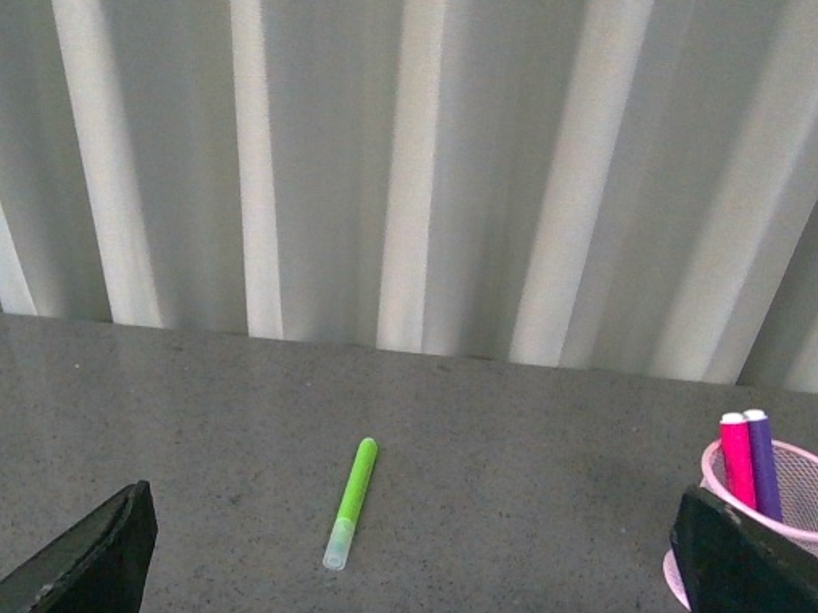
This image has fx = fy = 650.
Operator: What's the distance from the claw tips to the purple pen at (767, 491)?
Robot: 383mm away.
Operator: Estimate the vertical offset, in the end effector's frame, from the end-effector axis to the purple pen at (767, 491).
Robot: Go 187mm down.
